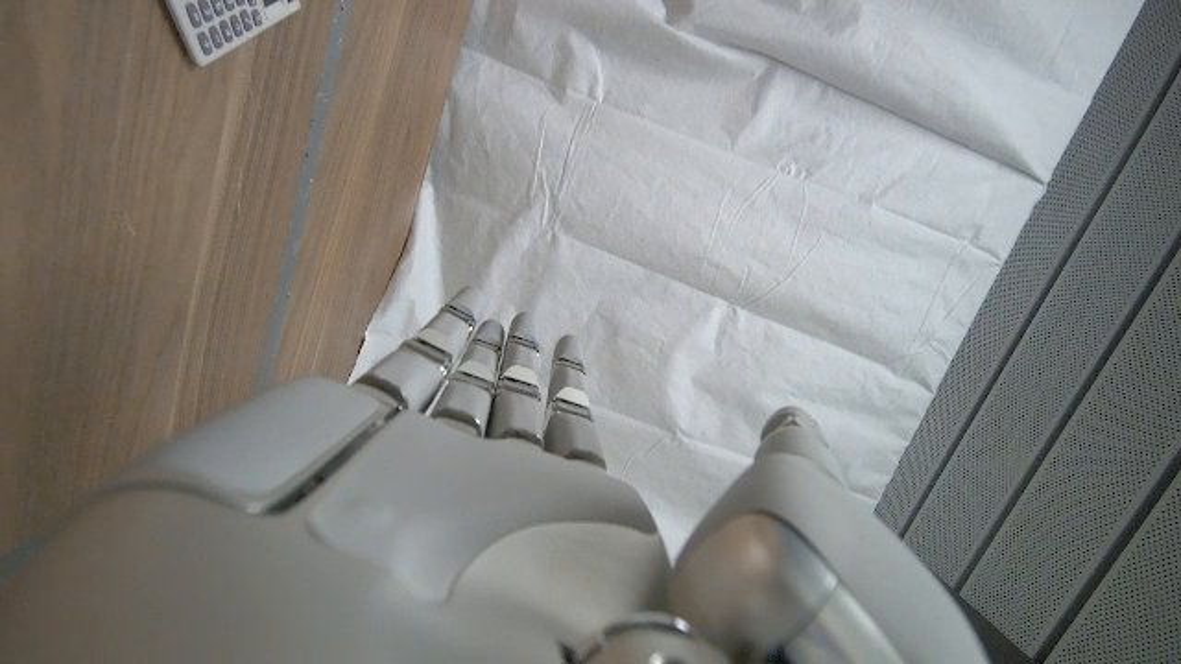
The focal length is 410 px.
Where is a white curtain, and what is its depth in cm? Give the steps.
Pixel: (775, 203)
Edges: (465, 42), (977, 311)
Span in pixels = sqrt((977 - 465)**2 + (311 - 42)**2) = 578 px
Physical span ~ 85.3 cm
Distance = focal length * physical span / span in pixels = 410 * 85.3 / 578 = 60.5 cm
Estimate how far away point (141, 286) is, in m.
0.239
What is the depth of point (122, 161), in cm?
20.5
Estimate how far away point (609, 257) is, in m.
0.608
